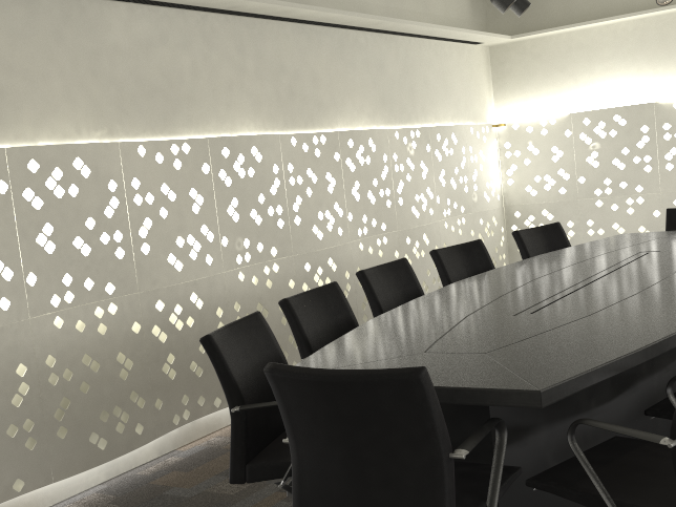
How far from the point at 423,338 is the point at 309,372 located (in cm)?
79

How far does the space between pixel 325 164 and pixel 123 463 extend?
2.15 metres

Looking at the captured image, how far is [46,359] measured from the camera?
3.62 meters

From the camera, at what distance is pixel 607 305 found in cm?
303

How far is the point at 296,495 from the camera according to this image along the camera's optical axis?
7.30ft

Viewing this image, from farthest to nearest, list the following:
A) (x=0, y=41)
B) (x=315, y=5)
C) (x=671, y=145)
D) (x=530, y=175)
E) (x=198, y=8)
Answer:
(x=530, y=175) > (x=671, y=145) > (x=315, y=5) > (x=198, y=8) > (x=0, y=41)

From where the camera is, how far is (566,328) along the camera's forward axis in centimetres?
273

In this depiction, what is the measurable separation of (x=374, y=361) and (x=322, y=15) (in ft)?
9.77

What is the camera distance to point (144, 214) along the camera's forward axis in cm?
404

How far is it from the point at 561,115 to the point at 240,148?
3394 mm

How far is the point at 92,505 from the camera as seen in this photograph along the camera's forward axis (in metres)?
3.57

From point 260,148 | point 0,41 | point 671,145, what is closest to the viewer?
point 0,41

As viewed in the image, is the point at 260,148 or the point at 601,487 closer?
the point at 601,487

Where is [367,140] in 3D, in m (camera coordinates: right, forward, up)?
(0.18, 5.69, 0.69)

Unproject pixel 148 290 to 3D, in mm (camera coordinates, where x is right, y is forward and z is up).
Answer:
(-829, 4030, -160)

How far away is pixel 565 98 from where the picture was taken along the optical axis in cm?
728

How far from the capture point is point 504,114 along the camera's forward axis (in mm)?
7547

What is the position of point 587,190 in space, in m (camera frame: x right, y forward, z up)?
(1.87, 7.15, 0.47)

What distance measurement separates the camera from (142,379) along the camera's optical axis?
13.1 ft

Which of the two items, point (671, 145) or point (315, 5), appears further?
point (671, 145)

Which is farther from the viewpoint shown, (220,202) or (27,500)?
(220,202)

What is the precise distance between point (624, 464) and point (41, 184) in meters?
2.36

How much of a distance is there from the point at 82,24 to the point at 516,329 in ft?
7.43
